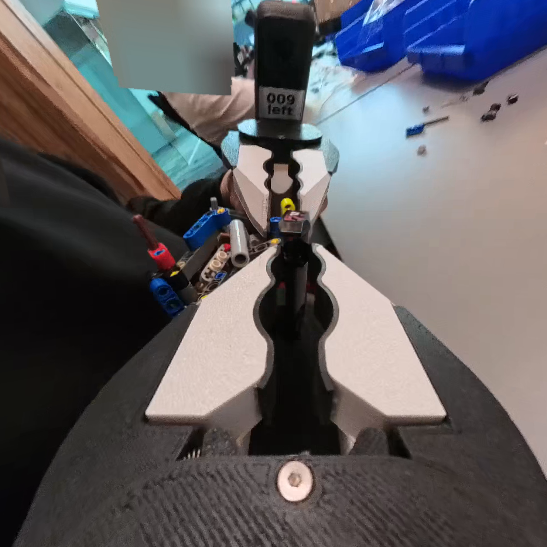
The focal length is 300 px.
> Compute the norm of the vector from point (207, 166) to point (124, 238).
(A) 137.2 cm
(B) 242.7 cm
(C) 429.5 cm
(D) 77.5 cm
C
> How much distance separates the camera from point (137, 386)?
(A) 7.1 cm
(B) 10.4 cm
A
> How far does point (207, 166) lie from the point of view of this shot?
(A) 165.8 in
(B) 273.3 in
A
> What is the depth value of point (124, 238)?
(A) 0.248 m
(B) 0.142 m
A
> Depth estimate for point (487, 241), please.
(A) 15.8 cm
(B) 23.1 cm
B
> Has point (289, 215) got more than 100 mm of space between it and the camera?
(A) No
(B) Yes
B
